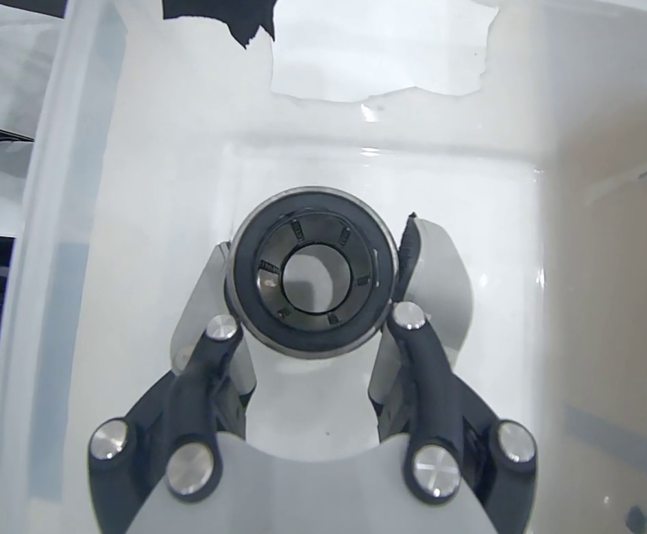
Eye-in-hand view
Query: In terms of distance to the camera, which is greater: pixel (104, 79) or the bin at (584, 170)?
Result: the bin at (584, 170)
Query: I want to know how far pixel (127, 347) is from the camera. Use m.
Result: approximately 0.158 m
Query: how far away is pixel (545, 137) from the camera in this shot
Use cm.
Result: approximately 14.7 cm
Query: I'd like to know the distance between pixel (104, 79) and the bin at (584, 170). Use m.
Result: approximately 0.188 m
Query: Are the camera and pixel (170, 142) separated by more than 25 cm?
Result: nope
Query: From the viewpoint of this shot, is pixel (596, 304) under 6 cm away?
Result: nope
